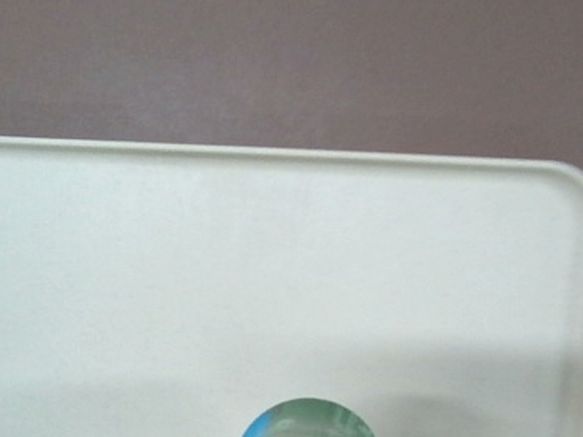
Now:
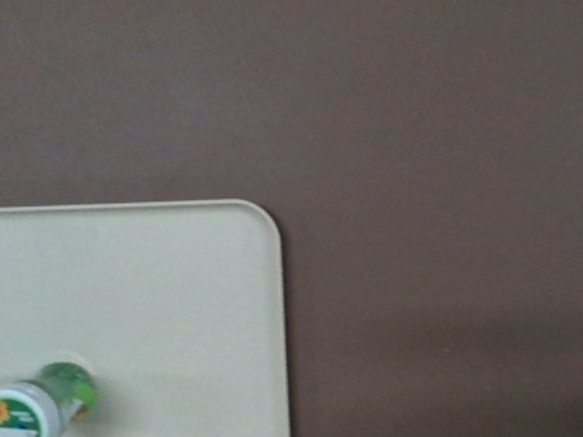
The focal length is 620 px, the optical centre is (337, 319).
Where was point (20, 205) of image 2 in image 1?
[196, 143]
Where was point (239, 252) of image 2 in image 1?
[537, 245]
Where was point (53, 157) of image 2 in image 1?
[260, 72]
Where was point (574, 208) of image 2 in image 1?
out of view
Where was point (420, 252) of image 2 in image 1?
out of view
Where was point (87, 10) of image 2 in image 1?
out of view
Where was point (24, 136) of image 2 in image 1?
[219, 36]
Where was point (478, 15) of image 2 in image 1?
out of view
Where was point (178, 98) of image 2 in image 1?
out of view
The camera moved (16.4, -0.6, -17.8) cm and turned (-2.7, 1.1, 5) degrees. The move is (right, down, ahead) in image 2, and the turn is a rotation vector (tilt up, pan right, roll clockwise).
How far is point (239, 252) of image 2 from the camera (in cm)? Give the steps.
Match in image 1: (537, 245)
Lens distortion: small
Corrected for the turn = (537, 245) rotated by (2.7, -1.1, -5) degrees = (517, 199)
Shift in x = 517 - 239 = 278 px
Pixels from centre = 517 - 337 = 180 px
Depth = (focal length × move right - pixels from centre × move ahead) / shift = (620 × 16.4 - 180 × (-17.8)) / 278 = (10168 - (-3204)) / 278 = 13372 / 278 = 48.1 cm
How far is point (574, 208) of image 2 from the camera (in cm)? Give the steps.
Match in image 1: out of view, so can't triangulate
Depth ≈ 46.9 cm
